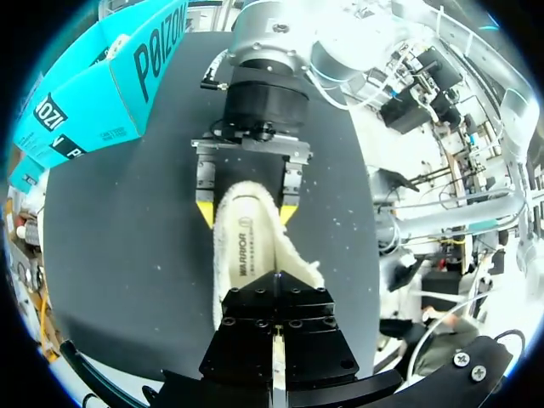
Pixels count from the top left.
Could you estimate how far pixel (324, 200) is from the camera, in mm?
About 293 millimetres.
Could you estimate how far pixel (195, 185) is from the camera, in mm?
About 223 millimetres.
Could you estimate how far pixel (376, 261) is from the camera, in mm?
About 317 millimetres.
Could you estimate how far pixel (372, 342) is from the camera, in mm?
About 282 millimetres.
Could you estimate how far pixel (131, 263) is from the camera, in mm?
About 170 millimetres.
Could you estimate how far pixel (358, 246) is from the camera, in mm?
About 303 millimetres.
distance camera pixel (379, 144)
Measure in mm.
About 1669 millimetres.
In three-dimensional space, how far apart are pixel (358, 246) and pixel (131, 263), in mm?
About 367 millimetres.
